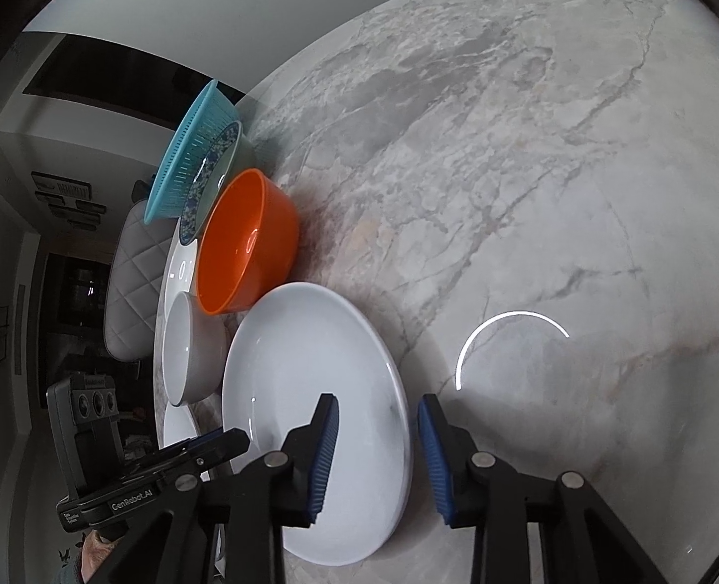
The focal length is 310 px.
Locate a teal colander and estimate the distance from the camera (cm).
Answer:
(190, 144), 31.3 cm

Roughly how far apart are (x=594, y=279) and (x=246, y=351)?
0.711 ft

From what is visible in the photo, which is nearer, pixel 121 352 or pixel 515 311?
pixel 515 311

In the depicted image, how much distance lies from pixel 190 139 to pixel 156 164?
1797 millimetres

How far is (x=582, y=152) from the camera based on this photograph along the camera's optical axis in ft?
0.335

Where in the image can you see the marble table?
(548, 204)

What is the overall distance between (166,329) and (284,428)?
0.626 ft

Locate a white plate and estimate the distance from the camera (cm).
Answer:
(304, 358), 18.7 cm

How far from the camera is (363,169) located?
0.635ft

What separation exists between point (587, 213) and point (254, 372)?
0.748 feet

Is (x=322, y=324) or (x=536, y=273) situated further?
(x=322, y=324)

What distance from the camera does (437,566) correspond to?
10.3 cm

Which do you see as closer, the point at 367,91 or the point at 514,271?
the point at 514,271

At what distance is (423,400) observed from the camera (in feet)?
0.355

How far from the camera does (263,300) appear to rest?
0.193 m

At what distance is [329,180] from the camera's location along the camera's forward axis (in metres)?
0.216

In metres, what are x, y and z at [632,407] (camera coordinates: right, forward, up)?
(0.100, 0.072, -0.039)

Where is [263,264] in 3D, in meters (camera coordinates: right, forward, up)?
(-0.058, 0.178, 0.017)

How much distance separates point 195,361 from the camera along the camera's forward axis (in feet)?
0.697

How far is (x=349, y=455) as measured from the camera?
149 millimetres
